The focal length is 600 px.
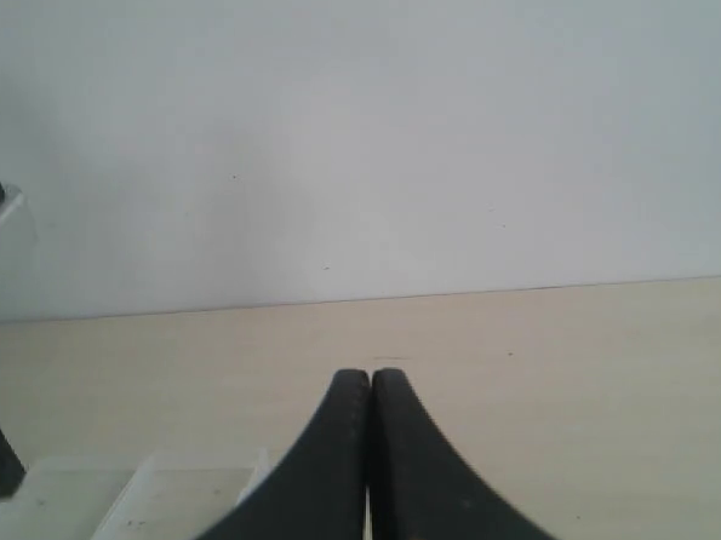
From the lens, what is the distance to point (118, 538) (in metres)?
0.409

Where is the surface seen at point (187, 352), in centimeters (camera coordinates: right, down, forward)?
(-18.3, 8.7, 63.8)

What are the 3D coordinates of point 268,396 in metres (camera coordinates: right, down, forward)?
(-0.083, 0.114, 0.546)

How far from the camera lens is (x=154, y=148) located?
651 mm

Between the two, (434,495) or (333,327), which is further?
(333,327)

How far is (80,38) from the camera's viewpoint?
1.980 feet

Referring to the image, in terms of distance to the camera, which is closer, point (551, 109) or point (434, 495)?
point (434, 495)

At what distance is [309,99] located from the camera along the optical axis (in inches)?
23.91

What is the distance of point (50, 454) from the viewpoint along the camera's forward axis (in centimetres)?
50.4

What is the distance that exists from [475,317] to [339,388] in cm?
54.7

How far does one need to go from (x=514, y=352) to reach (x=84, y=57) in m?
0.522

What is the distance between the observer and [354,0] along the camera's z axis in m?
0.558

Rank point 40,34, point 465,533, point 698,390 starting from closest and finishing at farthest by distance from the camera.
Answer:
point 465,533, point 698,390, point 40,34

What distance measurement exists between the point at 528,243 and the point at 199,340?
0.377 metres

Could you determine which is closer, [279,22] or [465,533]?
[465,533]

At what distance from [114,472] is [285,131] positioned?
356 mm

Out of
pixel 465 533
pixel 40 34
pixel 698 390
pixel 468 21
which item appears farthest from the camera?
pixel 40 34

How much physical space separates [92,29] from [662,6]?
1.789ft

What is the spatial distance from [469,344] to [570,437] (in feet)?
0.511

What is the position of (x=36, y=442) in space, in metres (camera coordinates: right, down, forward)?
(-0.275, 0.146, 0.522)

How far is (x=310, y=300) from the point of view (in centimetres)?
71.7

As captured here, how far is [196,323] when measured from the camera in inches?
27.59

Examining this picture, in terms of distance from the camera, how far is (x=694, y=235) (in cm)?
63.1
